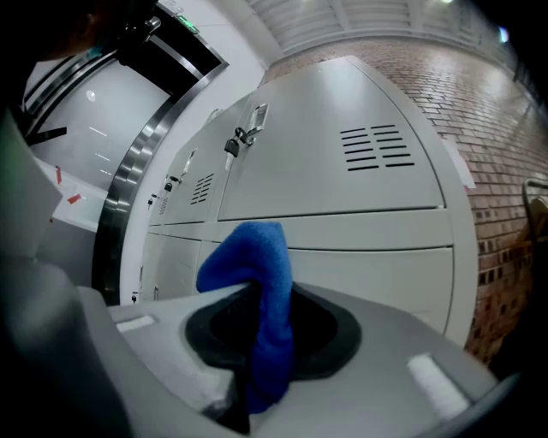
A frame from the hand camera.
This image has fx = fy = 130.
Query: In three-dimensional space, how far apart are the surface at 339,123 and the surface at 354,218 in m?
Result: about 0.123 meters
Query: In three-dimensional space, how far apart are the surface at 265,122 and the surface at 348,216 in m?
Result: about 0.220 meters
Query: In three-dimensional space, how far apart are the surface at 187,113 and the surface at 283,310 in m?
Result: about 1.118 meters
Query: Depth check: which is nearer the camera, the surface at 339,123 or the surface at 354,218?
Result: the surface at 354,218
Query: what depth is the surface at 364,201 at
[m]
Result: about 0.096 meters
